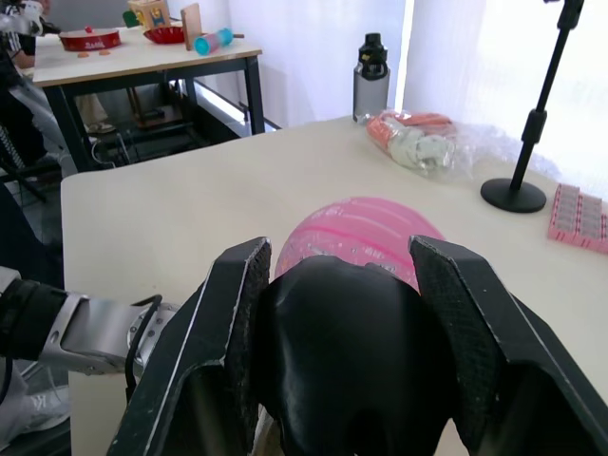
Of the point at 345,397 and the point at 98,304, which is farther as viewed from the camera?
the point at 98,304

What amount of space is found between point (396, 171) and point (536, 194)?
0.24m

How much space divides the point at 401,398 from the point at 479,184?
693 millimetres

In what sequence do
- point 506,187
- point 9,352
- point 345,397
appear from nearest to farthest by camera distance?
point 345,397 < point 9,352 < point 506,187

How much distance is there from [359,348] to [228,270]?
2.8 centimetres

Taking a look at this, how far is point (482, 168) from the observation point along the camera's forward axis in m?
0.72

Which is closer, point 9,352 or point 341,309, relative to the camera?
point 341,309

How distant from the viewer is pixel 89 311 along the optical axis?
311 millimetres

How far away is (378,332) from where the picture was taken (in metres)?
0.07

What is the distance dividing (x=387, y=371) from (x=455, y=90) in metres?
0.99

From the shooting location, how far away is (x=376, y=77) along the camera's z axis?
0.86 m

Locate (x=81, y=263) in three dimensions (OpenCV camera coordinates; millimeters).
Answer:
(-331, 57, 537)

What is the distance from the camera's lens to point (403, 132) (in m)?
0.74

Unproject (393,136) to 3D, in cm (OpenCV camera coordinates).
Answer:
(17.4, -17.7, 73.7)

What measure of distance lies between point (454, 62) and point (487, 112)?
15.5 centimetres

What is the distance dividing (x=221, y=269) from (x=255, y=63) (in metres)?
1.67

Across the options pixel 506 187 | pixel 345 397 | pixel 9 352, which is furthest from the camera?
pixel 506 187

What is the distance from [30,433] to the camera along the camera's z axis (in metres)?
1.04

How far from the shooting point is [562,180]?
742mm

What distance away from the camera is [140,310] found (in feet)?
1.08

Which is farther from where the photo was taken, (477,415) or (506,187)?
(506,187)

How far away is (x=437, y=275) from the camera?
77mm

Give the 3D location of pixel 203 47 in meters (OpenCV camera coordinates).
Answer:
(-0.419, -0.727, 1.495)
